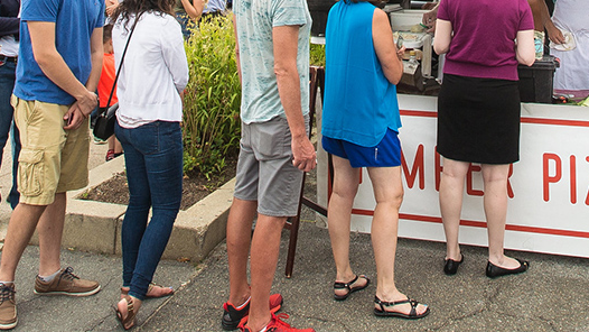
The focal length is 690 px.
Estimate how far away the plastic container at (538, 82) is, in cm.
422.3
